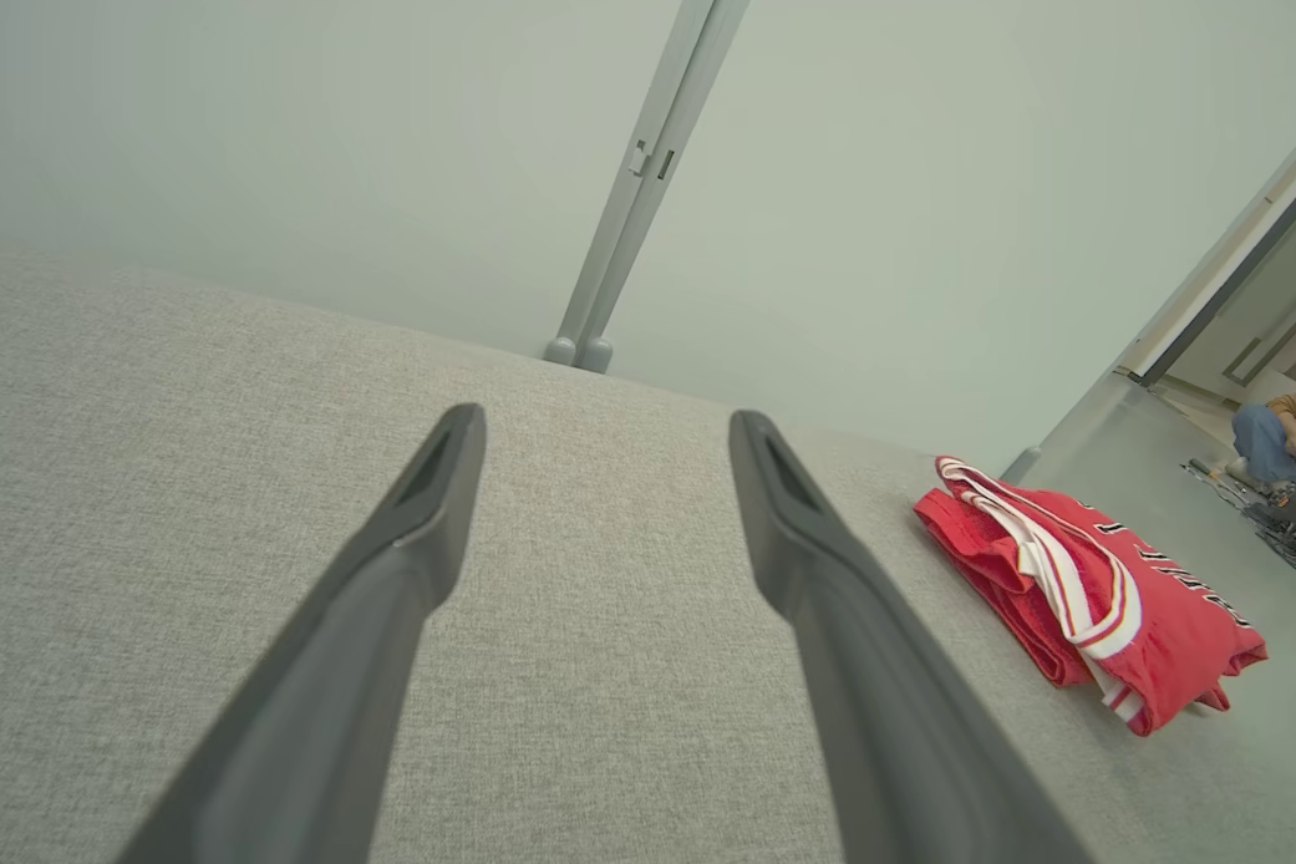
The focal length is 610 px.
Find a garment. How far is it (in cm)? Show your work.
Pixel: (1098, 590)
Opposite edges: (928, 493), (1228, 702)
Size in the image = sqrt((1228 - 928)**2 + (702 - 493)**2) = 366 px
Real size ~ 22.8 cm
Distance from the camera = focal length * real size / size in the image = 610 * 22.8 / 366 = 38.0 cm
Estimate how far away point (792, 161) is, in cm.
73.6
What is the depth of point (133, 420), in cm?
26.2
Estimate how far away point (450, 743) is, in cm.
20.3
